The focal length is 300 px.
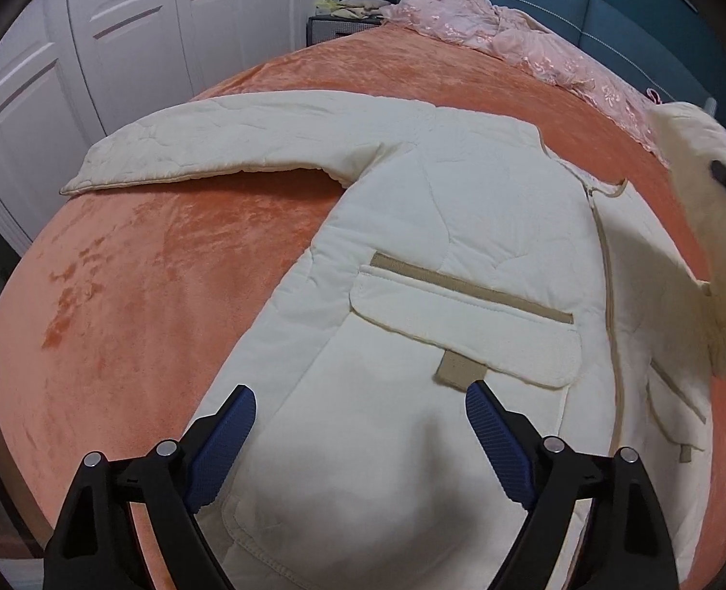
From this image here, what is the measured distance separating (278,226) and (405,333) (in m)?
0.128

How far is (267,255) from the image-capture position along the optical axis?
0.664 ft

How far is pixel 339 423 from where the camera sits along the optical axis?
0.131 metres

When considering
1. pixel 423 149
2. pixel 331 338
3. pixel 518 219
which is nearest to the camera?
pixel 331 338

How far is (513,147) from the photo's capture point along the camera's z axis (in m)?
0.285

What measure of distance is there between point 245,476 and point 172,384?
75mm

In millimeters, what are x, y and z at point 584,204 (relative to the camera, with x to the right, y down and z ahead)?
(255, -106, 261)

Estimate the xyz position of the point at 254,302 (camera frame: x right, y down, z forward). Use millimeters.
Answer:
(-70, 4, 183)

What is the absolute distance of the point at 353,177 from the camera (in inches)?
8.68

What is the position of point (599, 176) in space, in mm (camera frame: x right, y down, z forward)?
(402, -204, 355)

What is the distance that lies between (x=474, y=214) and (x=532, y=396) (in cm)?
13.9

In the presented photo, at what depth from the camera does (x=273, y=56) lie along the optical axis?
109.4 centimetres

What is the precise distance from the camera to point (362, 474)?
4.66 inches

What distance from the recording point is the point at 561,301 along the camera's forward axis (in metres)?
0.185

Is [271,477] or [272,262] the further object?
[272,262]

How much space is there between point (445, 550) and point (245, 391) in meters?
0.120

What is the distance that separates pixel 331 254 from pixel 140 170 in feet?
0.777

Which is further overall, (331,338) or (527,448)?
(331,338)

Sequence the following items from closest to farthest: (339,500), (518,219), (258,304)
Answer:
(339,500) → (258,304) → (518,219)

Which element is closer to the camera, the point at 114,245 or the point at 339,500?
the point at 339,500

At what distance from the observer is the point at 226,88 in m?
0.358

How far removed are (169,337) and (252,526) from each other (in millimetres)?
125

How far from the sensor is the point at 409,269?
0.183 m
